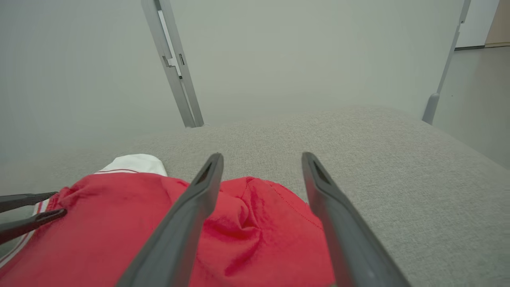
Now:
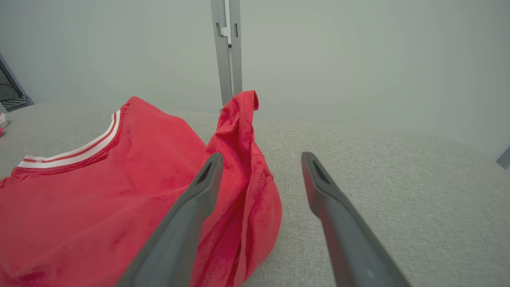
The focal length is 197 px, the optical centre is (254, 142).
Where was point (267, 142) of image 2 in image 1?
[224, 137]
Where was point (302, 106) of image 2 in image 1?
[255, 111]
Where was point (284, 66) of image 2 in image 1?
[231, 80]
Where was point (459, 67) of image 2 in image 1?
[365, 52]
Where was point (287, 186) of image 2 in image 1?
[243, 160]
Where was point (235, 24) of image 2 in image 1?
[179, 54]
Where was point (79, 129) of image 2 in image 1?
[55, 168]
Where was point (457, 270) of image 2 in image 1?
[367, 177]
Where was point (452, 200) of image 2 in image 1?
[363, 139]
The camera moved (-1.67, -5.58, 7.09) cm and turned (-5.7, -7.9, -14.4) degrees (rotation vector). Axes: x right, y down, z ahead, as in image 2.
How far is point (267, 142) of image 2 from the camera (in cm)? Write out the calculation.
Match in image 1: (224, 137)
Lens distortion: small
Without the rotation = (224, 137) rotated by (5.7, 7.9, 14.4) degrees = (256, 114)
Shift in y = 114 - 142 = -28 px
Pixels from centre = 114 - 142 = -28 px
Depth = (focal length × move down - pixels from centre × move ahead) / shift = (197 × (-5.58) - (-28) × 7.09) / (-28) = (-1099.26 - (-198.52)) / (-28) = -900.74 / (-28) = 32.2 cm
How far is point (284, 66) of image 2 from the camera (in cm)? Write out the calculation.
Match in image 1: (231, 80)
Lens distortion: small
Without the rotation = (231, 80) rotated by (5.7, 7.9, 14.4) degrees = (277, 57)
Shift in y = 57 - 66 = -9 px, too small to triangulate
Depth ≈ 59.6 cm
